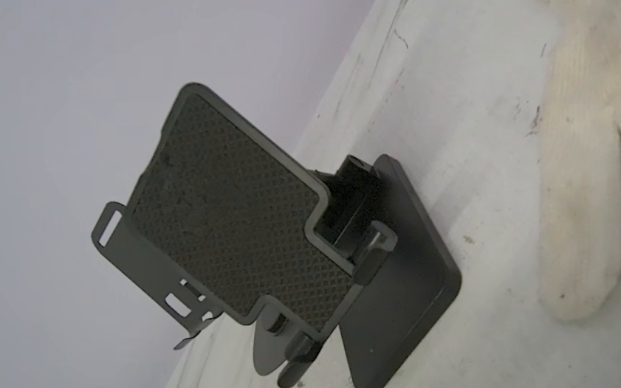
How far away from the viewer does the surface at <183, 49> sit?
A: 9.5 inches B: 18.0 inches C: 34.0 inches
B
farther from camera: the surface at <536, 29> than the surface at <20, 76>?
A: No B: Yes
A
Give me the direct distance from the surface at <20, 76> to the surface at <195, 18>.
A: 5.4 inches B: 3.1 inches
A
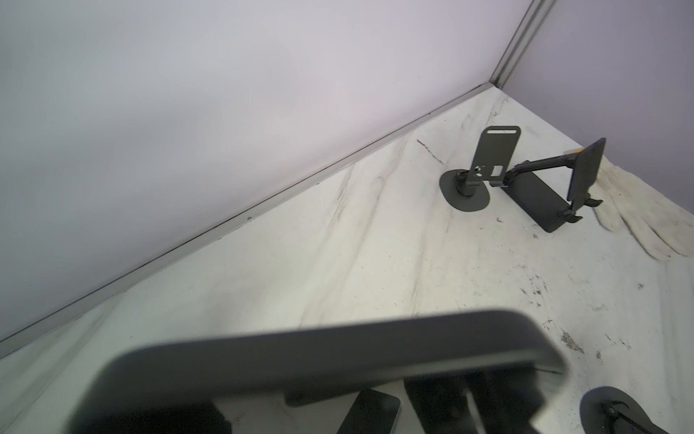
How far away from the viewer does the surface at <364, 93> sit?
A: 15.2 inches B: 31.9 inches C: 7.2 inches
A
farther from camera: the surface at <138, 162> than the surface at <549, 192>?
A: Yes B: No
B
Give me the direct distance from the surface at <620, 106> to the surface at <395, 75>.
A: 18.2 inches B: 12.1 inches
A
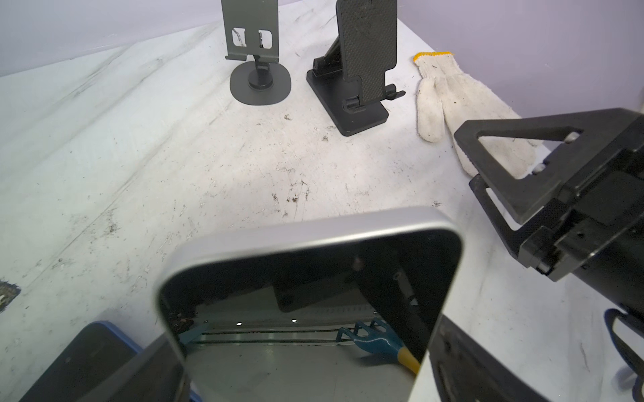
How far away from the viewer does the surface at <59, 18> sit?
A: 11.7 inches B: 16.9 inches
A
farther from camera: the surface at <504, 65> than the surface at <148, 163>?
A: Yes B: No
A
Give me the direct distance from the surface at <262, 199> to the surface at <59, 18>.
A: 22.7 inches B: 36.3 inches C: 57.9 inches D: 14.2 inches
D
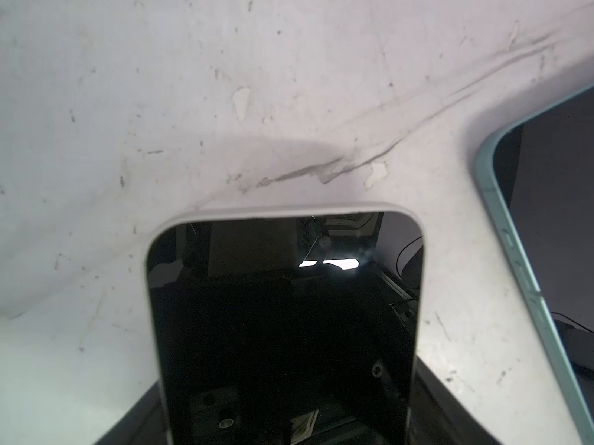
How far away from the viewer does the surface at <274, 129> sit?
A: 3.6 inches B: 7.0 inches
A
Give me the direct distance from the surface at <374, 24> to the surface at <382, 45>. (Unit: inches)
0.3 inches
